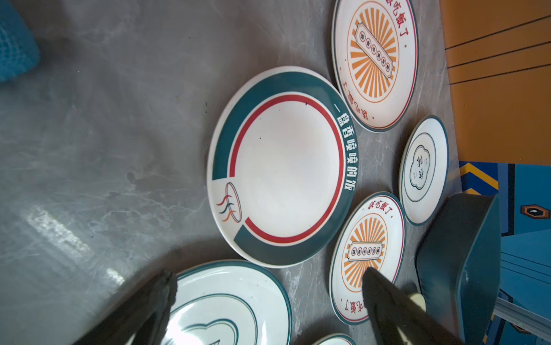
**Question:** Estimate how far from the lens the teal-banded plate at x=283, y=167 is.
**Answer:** Approximately 204 mm.

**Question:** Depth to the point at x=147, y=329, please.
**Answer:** Approximately 77 mm.

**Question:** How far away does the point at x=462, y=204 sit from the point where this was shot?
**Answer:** Approximately 407 mm.

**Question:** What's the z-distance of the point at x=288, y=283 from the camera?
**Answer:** Approximately 226 mm.

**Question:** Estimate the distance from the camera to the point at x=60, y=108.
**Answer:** Approximately 114 mm.

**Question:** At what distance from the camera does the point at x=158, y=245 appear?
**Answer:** Approximately 148 mm.

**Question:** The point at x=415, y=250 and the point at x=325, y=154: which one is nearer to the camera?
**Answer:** The point at x=325, y=154.

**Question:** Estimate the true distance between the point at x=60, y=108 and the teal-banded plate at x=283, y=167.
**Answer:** Approximately 169 mm.

